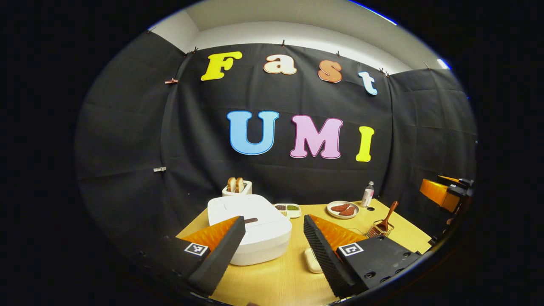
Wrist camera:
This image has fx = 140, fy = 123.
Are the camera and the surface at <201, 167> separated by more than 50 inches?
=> No.
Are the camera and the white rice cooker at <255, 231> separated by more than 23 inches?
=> No.
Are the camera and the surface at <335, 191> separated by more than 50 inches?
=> No.
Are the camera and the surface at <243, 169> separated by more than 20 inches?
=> Yes.
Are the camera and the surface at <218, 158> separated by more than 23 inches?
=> Yes.
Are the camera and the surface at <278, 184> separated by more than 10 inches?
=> Yes.
